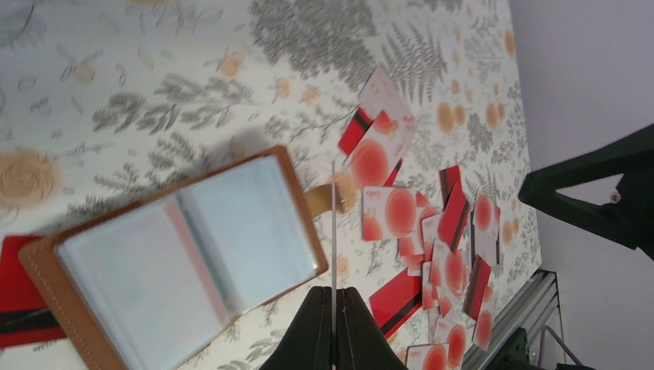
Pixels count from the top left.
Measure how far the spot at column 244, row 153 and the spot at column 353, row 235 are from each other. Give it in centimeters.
13.4

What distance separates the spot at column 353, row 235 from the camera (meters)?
0.319

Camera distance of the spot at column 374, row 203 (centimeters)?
33.6

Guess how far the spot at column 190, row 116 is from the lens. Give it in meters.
0.222

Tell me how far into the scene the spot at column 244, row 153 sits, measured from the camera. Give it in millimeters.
247

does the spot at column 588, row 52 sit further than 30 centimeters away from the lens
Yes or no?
Yes.

